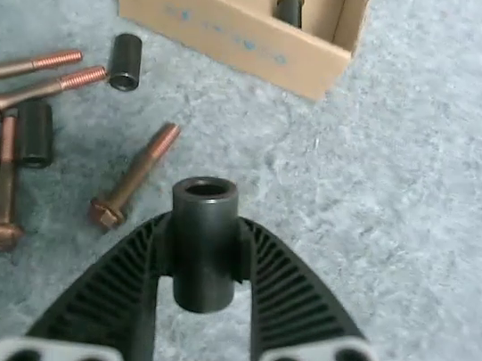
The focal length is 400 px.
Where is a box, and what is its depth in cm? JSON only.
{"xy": [224, 18], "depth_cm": 24.3}
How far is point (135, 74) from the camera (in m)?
0.243
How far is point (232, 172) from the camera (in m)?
0.244
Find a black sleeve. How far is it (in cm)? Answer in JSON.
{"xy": [207, 204], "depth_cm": 11.1}
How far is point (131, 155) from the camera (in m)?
0.234
